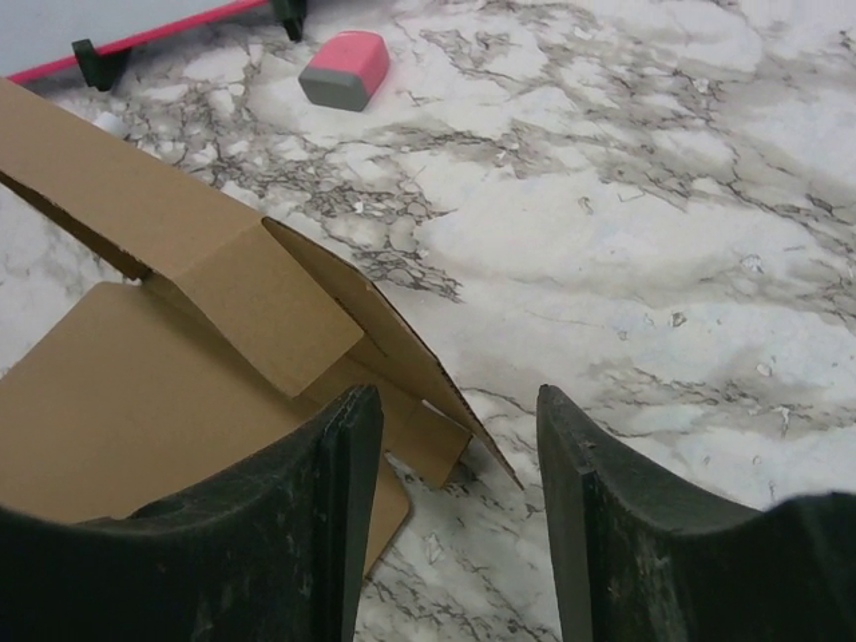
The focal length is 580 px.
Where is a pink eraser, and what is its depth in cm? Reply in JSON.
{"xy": [345, 72], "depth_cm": 35.5}
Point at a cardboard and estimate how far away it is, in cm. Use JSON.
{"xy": [191, 361], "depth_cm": 30.3}
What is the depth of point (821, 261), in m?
0.259
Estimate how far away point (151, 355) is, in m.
0.311
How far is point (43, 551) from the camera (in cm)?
4.0
